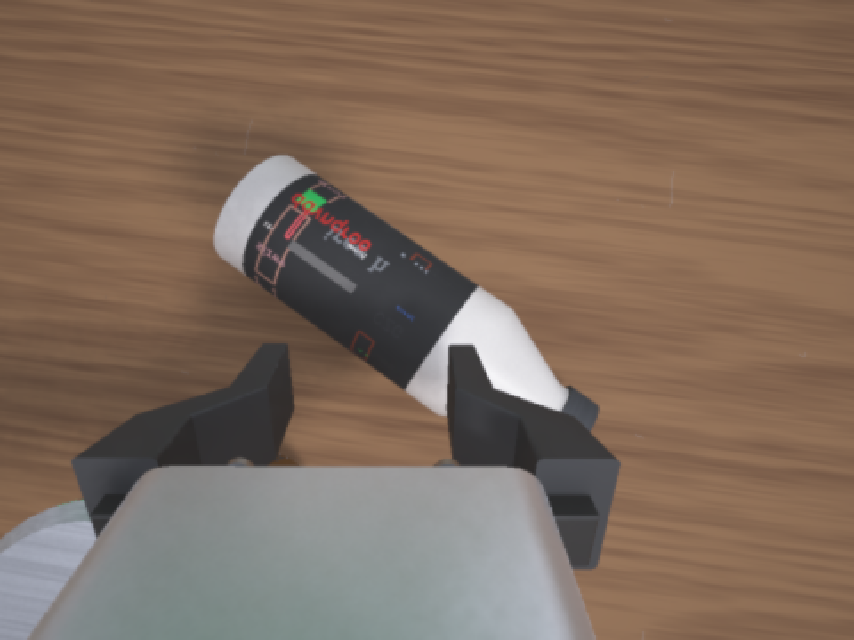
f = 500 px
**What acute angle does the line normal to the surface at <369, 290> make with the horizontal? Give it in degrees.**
81 deg

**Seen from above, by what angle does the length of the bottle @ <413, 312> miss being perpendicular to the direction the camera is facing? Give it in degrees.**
35 deg

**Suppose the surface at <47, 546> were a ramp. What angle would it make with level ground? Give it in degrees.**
0 deg

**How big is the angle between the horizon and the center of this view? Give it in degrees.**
81 deg

